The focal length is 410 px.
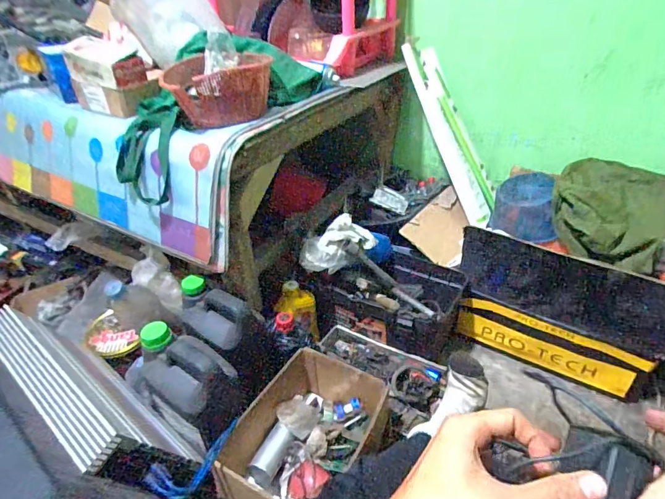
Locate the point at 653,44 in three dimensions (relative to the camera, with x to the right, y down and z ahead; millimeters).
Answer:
(711, -455, 914)

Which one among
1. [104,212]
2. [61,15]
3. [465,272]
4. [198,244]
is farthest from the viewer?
[61,15]

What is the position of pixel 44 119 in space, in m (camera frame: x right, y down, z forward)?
(-0.637, -0.288, 0.913)

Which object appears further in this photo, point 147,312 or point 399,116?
point 399,116

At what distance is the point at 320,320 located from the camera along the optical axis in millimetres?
1065

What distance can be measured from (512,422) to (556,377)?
836 millimetres

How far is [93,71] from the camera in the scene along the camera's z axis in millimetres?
821

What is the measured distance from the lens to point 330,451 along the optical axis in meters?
0.773

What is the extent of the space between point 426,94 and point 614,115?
1.487ft

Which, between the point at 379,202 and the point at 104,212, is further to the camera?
the point at 379,202

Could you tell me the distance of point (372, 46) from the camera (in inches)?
43.10

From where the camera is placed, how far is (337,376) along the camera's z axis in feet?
2.755

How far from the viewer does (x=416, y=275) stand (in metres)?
1.066

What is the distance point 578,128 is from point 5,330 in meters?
1.293

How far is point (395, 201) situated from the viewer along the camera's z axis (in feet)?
3.863

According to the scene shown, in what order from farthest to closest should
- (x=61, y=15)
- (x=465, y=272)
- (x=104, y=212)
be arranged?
(x=61, y=15) > (x=465, y=272) > (x=104, y=212)

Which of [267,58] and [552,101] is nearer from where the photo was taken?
[267,58]

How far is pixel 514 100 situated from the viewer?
1108 millimetres

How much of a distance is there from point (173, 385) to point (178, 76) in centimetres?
56.0

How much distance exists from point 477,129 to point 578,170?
29.1 cm

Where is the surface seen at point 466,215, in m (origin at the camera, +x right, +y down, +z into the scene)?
(0.370, -0.094, 1.134)

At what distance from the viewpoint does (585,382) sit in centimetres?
94.0

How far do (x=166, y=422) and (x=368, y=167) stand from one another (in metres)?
0.831
